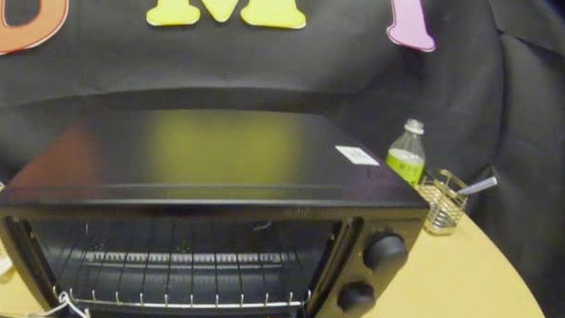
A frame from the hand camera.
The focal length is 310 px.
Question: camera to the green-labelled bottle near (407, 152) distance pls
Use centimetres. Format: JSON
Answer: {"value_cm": 44.1}

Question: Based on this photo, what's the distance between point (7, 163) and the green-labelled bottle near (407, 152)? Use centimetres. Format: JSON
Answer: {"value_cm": 82.1}

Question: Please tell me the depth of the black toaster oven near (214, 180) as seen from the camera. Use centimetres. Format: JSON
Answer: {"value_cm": 20.0}

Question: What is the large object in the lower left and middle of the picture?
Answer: It is a black toaster oven.

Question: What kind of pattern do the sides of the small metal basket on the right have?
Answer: A criss-cross mesh pattern.

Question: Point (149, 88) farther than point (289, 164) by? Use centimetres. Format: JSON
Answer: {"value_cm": 35.7}

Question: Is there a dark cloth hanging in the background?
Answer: Yes, there is.

